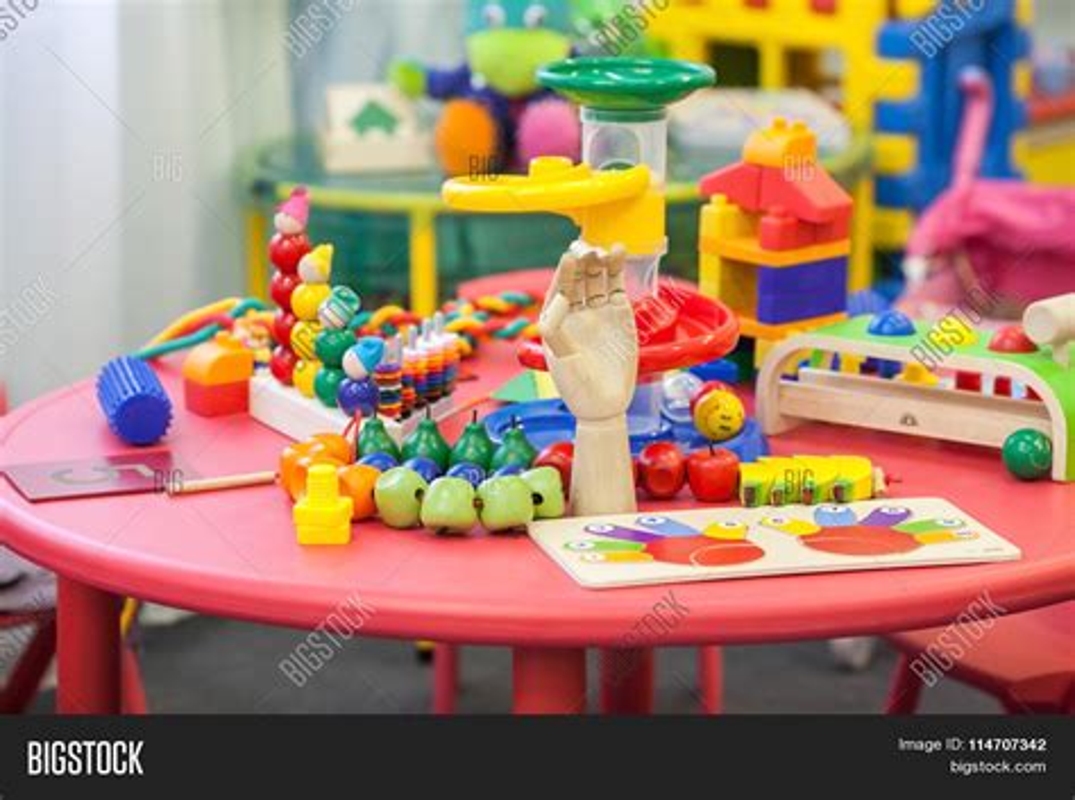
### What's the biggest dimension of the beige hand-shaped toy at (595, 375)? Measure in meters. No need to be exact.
0.2 meters

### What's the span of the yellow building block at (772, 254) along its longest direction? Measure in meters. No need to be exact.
0.1 meters

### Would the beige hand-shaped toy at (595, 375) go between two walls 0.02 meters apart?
No

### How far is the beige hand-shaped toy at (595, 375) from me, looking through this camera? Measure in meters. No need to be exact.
2.1 meters

